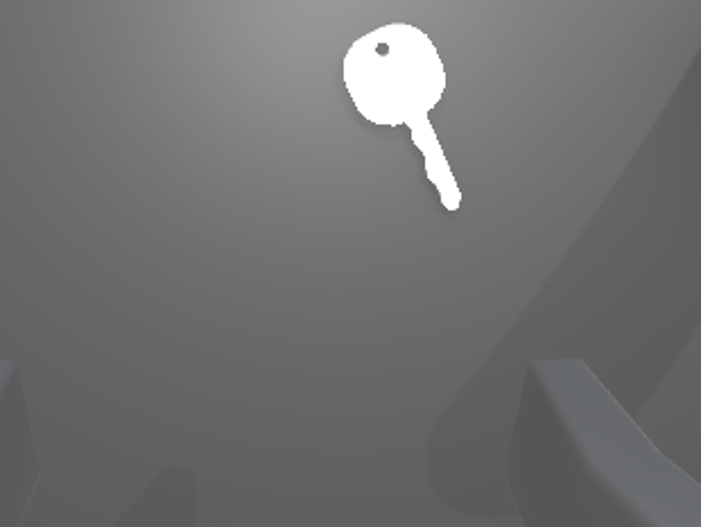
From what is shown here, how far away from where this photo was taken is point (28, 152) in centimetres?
18.4

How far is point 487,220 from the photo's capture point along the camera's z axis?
201 mm

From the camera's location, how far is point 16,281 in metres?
0.200

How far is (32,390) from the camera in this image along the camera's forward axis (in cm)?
21.8

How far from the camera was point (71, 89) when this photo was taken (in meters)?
0.177
